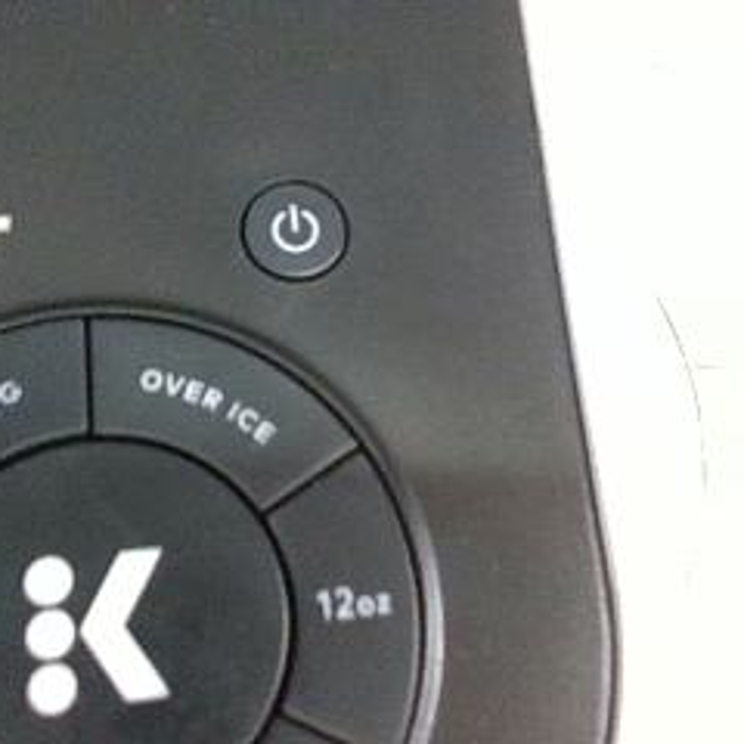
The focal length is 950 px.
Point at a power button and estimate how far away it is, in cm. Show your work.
Location: (296, 234)
Edges: (243, 230), (345, 230)
Apparent span = 345 − 243 = 102 px
Actual span ≈ 1.2 cm
Depth = focal length × actual span ÷ apparent span = 950 × 1.2 ÷ 102 = 11.2 cm
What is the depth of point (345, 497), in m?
0.10
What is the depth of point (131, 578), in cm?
9.7
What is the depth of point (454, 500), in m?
0.10
